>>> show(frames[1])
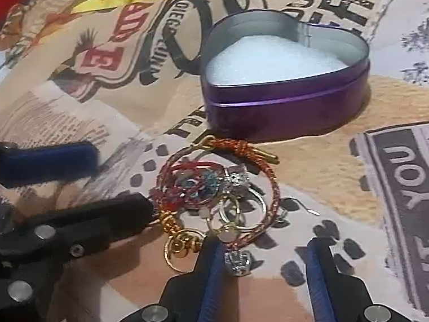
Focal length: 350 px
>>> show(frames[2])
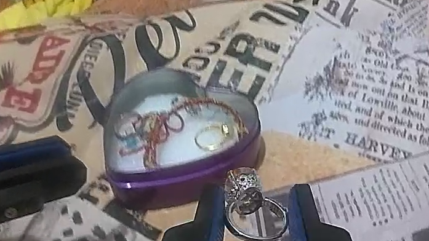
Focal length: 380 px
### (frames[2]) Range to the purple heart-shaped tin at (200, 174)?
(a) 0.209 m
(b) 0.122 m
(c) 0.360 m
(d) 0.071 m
a

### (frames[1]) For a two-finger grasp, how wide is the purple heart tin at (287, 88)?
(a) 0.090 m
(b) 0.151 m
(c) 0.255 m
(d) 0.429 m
a

